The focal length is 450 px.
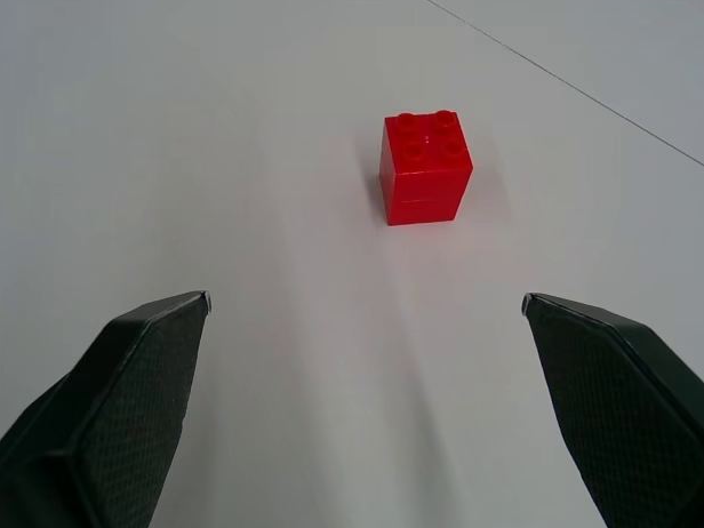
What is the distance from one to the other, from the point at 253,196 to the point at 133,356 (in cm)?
15.9

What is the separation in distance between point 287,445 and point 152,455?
9.5cm

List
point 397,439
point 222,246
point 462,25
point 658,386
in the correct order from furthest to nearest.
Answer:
point 462,25 → point 222,246 → point 397,439 → point 658,386

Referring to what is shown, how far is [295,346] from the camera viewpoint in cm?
17.9

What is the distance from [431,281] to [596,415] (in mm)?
121

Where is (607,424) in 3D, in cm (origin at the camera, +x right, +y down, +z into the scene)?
(4.0, 2.5, 7.1)

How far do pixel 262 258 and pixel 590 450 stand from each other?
151 millimetres

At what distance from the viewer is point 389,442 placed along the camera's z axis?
0.527 ft

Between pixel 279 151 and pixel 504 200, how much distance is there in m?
0.114

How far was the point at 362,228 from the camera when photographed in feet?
0.684

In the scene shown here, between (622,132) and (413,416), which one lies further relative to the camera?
(622,132)

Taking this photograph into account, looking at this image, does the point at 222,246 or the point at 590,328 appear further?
the point at 222,246

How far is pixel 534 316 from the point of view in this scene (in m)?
0.097

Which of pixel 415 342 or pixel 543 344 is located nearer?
pixel 543 344

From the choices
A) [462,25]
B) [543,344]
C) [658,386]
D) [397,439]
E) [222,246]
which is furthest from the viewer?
[462,25]

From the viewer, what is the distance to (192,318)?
0.091m

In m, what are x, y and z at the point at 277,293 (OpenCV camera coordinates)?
(-0.032, 0.012, 0.191)

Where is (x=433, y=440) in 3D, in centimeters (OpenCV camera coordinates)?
(2.9, 6.3, 16.0)

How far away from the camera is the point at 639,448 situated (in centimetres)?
6.5

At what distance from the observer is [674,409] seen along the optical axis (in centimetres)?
6.0

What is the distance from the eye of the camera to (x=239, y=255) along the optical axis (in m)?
0.200

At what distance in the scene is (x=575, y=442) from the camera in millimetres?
81
